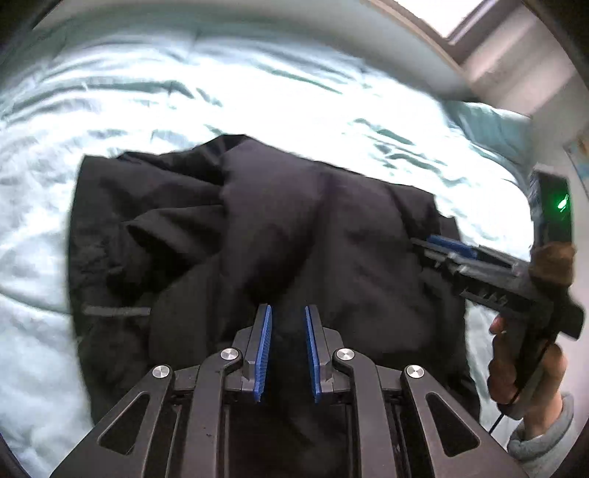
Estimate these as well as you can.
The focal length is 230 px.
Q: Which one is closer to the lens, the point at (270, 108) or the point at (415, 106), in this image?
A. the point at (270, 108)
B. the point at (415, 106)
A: A.
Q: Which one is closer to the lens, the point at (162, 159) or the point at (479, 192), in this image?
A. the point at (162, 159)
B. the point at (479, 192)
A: A.
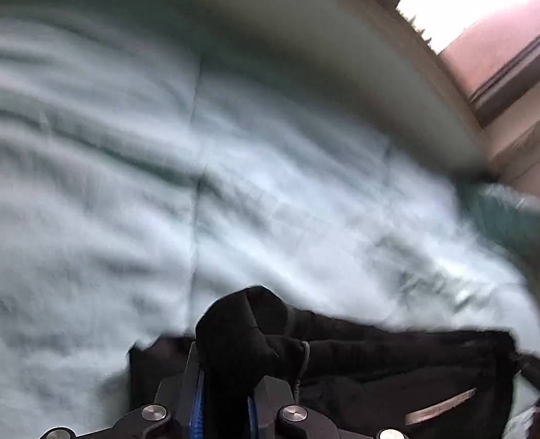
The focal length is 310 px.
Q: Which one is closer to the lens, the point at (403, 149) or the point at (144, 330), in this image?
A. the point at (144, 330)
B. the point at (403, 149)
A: A.
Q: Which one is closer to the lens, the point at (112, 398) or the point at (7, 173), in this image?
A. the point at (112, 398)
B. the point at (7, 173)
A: A.
